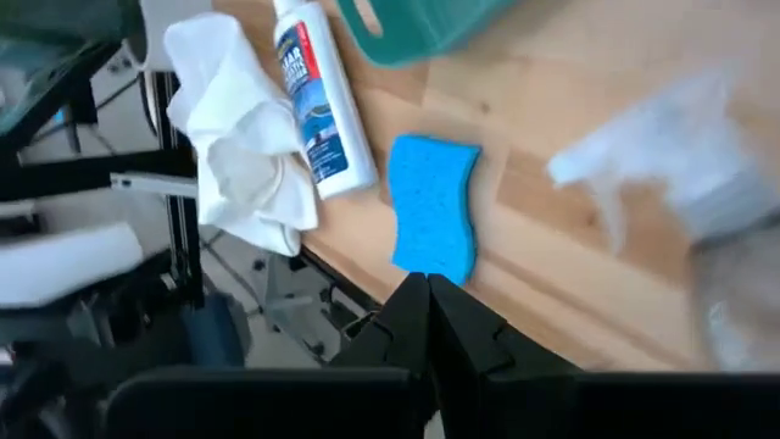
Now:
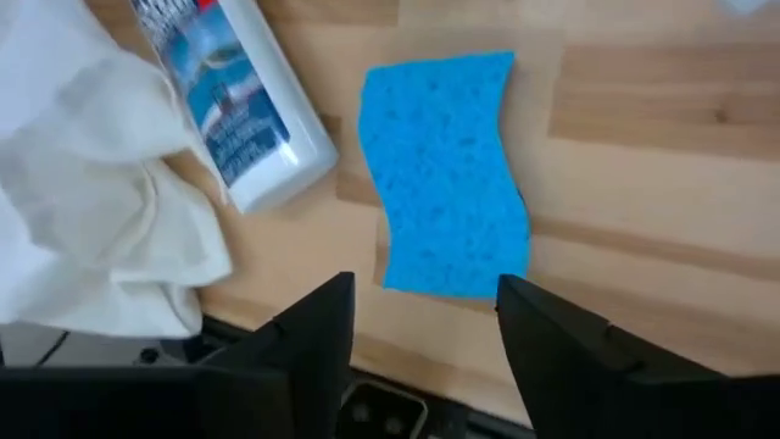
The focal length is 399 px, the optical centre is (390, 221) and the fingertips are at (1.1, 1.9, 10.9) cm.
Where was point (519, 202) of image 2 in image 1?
[465, 236]
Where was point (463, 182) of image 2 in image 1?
[438, 216]
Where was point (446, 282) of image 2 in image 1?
[425, 269]
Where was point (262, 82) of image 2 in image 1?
[338, 131]
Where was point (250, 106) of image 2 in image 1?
[330, 143]
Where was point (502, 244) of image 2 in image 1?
[453, 258]
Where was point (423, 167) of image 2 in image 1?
[419, 201]
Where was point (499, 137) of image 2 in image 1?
[459, 196]
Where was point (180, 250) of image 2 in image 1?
[292, 207]
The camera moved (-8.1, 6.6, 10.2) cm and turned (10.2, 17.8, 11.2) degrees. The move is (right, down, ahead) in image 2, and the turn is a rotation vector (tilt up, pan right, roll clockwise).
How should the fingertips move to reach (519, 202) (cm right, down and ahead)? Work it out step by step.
Match in image 1: (465, 236)
Lens distortion: small
Corrected for the turn = (465, 236) rotated by (-10.2, -17.8, -11.2) degrees = (349, 305)
Shift in x = 349 - 519 = -170 px
Pixels from centre = 349 - 390 = -41 px
Depth = (focal length * move right - pixels from centre * move ahead) / shift = (399 * (-8.1) - (-41) * 10.2) / (-170) = (-3231.9 - (-418.2)) / (-170) = -2813.7 / (-170) = 16.6 cm
Right of the camera = (x - centre x) * depth / focal length = (519 - 390) * 16.6 / 399 = 5.4 cm
Down from the camera = (y - centre y) * depth / focal length = (202 - 221) * 16.6 / 399 = -0.8 cm
From the fingertips = (right, down, depth) - fingertips = (5.4, -0.8, 16.6) - (1.1, 1.9, 10.9) = (4.3, -2.7, 5.7) cm
Would closing now pinch that exact spot? no
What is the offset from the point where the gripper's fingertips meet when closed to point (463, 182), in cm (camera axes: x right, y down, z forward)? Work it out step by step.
Match in image 1: (438, 216)
Lens distortion: small
Corrected for the turn = (438, 216) rotated by (-10.2, -17.8, -11.2) degrees = (318, 291)
Shift in x = 318 - 463 = -145 px
Pixels from centre = 318 - 390 = -72 px
Depth = (focal length * move right - pixels from centre * move ahead) / shift = (399 * (-8.1) - (-72) * 10.2) / (-145) = (-3231.9 - (-734.4)) / (-145) = -2497.5 / (-145) = 17.2 cm
Right of the camera = (x - centre x) * depth / focal length = (463 - 390) * 17.2 / 399 = 3.1 cm
Down from the camera = (y - centre y) * depth / focal length = (182 - 221) * 17.2 / 399 = -1.7 cm
From the fingertips = (right, down, depth) - fingertips = (3.1, -1.7, 17.2) - (1.1, 1.9, 10.9) = (2.0, -3.6, 6.3) cm
Would closing now pinch that exact spot? no
